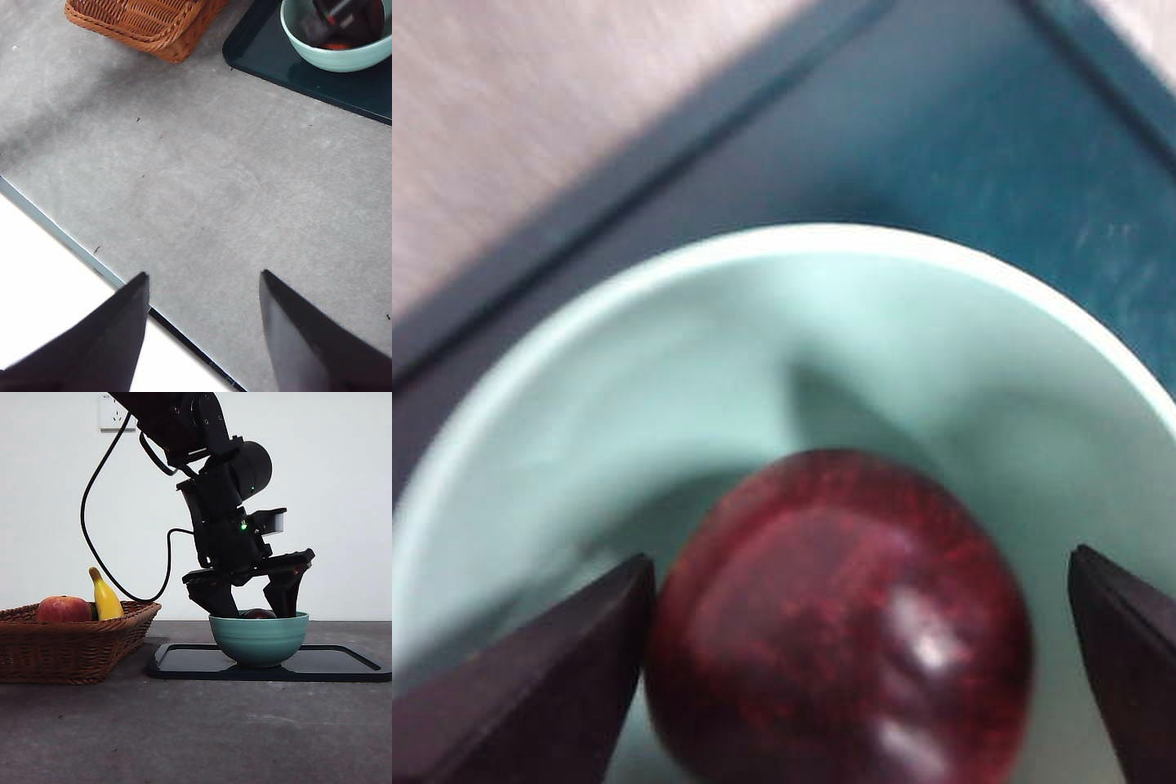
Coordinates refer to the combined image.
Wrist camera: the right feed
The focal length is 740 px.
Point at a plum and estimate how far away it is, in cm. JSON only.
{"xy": [840, 624], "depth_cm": 9.6}
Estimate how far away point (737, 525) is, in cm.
10.7
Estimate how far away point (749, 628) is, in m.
0.097
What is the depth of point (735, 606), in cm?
9.9
